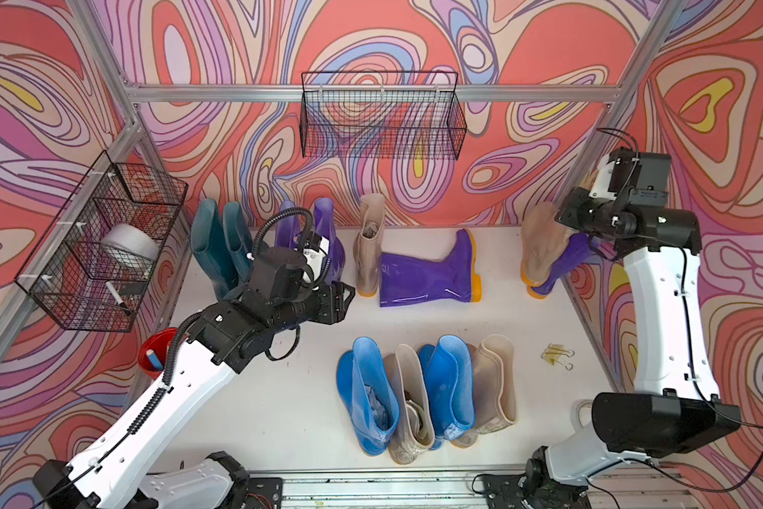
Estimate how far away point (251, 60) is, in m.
0.879
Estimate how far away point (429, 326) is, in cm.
100.5
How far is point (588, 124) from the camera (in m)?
0.995
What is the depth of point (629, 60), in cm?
86.4
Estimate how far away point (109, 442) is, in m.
0.399
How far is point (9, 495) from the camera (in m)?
0.607
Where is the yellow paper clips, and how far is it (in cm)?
(554, 354), 93.1 cm
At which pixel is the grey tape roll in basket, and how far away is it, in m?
(131, 238), 0.749 m
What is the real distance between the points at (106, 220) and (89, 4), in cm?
43.5
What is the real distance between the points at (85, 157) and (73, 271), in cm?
24.5
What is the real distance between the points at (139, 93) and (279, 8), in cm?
38.6
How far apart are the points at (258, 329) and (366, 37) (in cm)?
71.2
